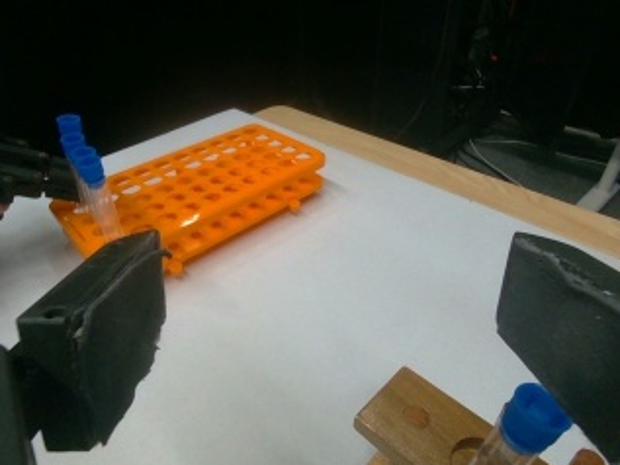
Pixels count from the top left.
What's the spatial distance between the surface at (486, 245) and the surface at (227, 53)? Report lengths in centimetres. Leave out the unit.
130.0
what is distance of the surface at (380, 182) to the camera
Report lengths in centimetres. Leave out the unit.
47.9
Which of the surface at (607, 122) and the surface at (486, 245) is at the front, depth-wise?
surface at (486, 245)
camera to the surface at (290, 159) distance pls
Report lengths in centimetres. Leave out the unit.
43.0
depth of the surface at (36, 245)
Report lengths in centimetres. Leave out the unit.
39.7
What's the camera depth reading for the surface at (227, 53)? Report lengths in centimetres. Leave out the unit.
144.0
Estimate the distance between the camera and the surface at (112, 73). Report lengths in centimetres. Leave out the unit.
111.7
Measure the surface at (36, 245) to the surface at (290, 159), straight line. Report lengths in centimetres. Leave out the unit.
26.2
